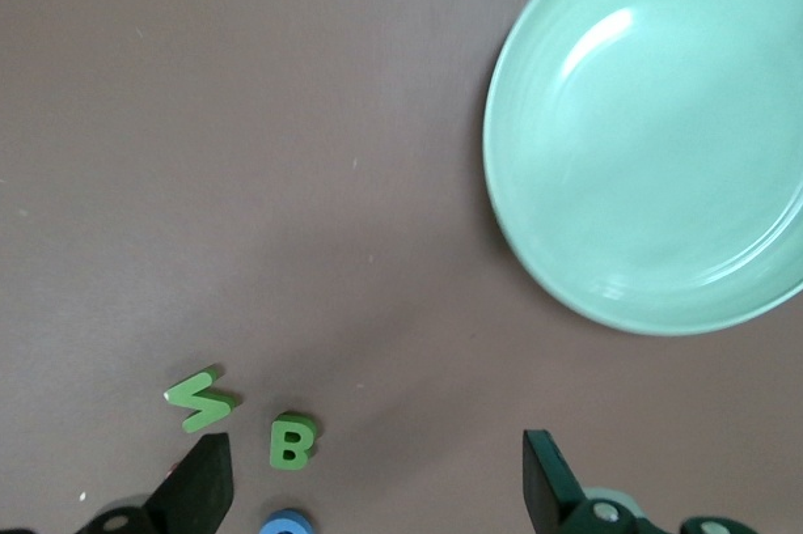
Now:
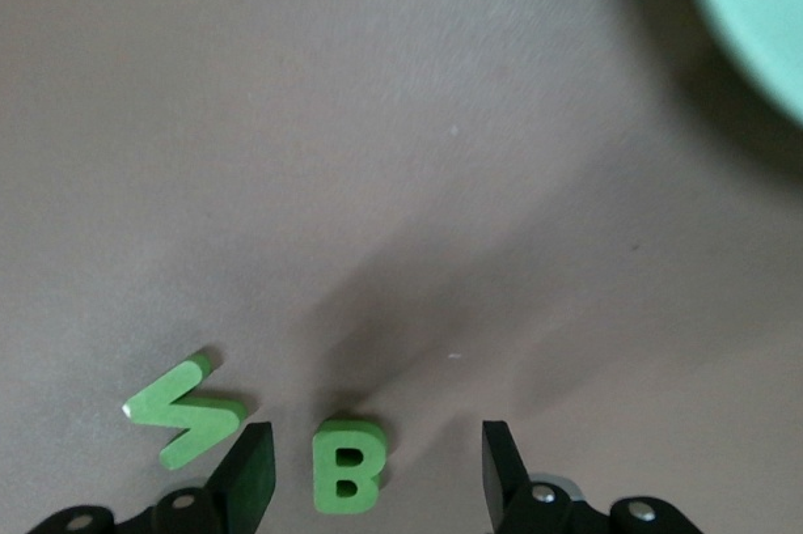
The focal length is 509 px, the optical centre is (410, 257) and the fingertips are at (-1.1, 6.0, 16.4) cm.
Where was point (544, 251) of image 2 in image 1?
[418, 332]
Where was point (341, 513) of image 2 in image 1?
[285, 469]
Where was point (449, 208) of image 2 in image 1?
[365, 301]
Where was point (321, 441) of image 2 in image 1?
[276, 426]
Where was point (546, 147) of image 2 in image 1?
[422, 273]
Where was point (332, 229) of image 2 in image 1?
[295, 307]
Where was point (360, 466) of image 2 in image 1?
[298, 443]
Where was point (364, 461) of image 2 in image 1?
[301, 440]
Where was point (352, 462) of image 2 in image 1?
[293, 440]
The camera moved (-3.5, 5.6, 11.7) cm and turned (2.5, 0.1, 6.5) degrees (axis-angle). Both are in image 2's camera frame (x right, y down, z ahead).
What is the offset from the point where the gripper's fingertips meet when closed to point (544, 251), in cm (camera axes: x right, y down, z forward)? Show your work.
Same point in image 1: (418, 332)
Lens distortion: small
With the camera's turn undone = (418, 332) rotated by (-2.5, -0.1, -6.5) degrees = (427, 353)
Disparity in x = 427 - 544 = -117 px
Pixels from centre = 427 - 410 = 17 px
Depth = (focal length · move right - pixels from centre · move ahead) / disparity = (509 · (-3.5) - 17 · 11.7) / (-117) = (-1781.5 - 198.9) / (-117) = -1980.4 / (-117) = 16.9 cm
Right of the camera = (x - centre x) · depth / focal length = (544 - 410) · 16.9 / 509 = 4.4 cm
Down from the camera = (y - centre y) · depth / focal length = (251 - 257) · 16.9 / 509 = -0.2 cm
From the fingertips = (right, down, depth) - fingertips = (4.4, -0.2, 16.9) - (-1.1, 6.0, 16.4) = (5.5, -6.2, 0.5) cm
Between the fingers? no
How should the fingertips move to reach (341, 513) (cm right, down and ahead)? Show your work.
Same point in image 1: (285, 469)
Lens distortion: small
With the camera's turn undone = (285, 469) rotated by (-2.5, -0.1, -6.5) degrees = (308, 509)
Disparity in x = 308 - 341 = -33 px
Pixels from centre = 308 - 410 = -102 px
Depth = (focal length · move right - pixels from centre · move ahead) / disparity = (509 · (-3.5) - (-102) · 11.7) / (-33) = (-1781.5 - (-1193.4)) / (-33) = -588.1 / (-33) = 17.8 cm
Right of the camera = (x - centre x) · depth / focal length = (341 - 410) · 17.8 / 509 = -2.4 cm
Down from the camera = (y - centre y) · depth / focal length = (513 - 257) · 17.8 / 509 = 9.0 cm
From the fingertips = (right, down, depth) - fingertips = (-2.4, 9.0, 17.8) - (-1.1, 6.0, 16.4) = (-1.3, 3.0, 1.4) cm
Between the fingers? no
